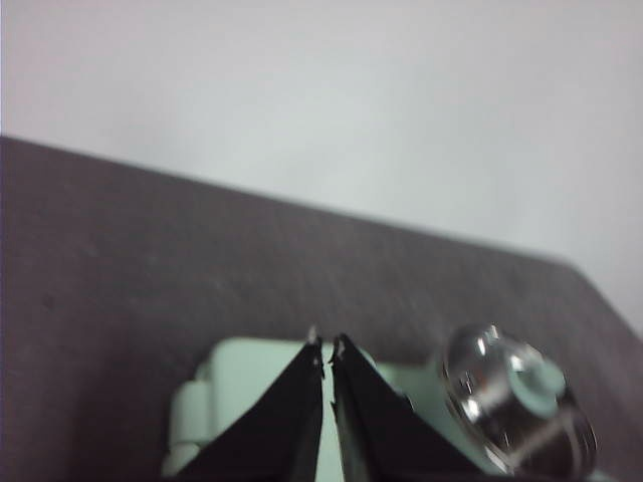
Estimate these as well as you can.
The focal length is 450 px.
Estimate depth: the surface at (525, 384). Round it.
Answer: 40 centimetres.
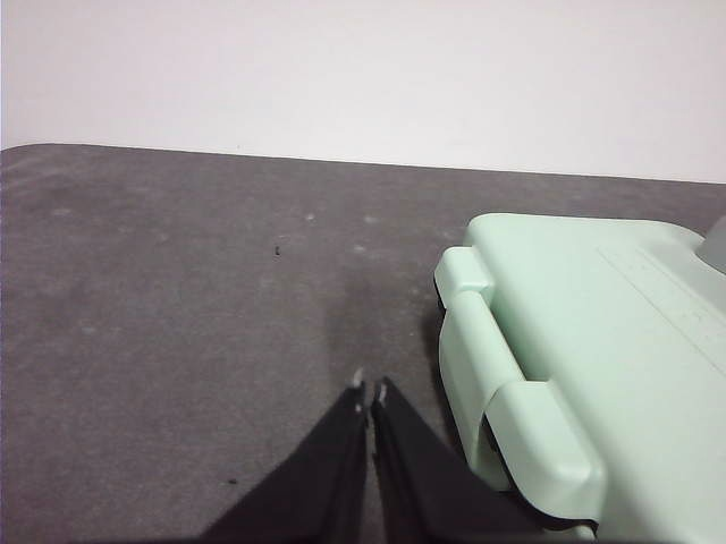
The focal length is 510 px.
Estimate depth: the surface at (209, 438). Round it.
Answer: 28 centimetres.
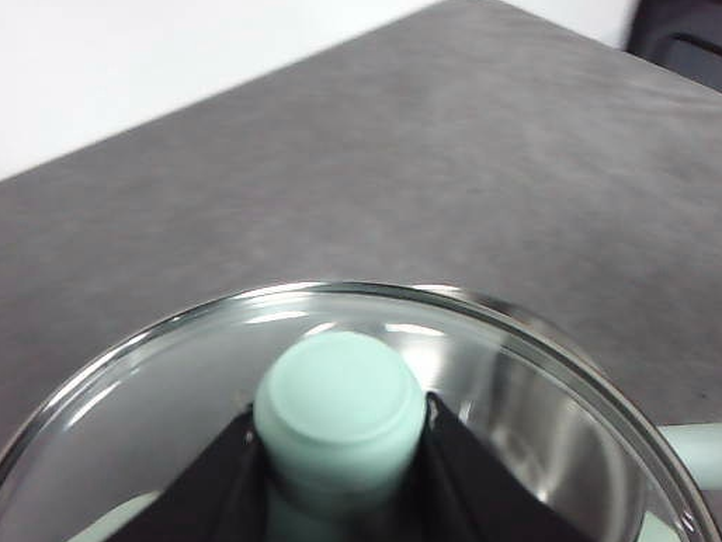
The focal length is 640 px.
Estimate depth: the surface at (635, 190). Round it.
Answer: 63 centimetres.
